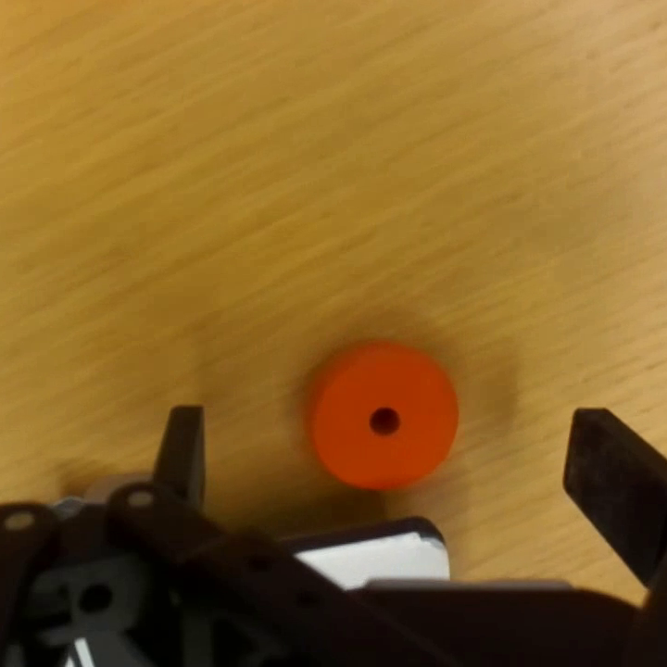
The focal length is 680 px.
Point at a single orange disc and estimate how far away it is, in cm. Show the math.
Pixel: (351, 434)
Edges: (304, 415), (459, 415)
Size in the image = 459 − 304 = 155 px
Actual size ≈ 3.8 cm
Depth = focal length × actual size ÷ size in the image = 680 × 3.8 ÷ 155 = 16.7 cm
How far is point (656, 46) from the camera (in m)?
0.15
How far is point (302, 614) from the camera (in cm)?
8.2
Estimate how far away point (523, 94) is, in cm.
15.3
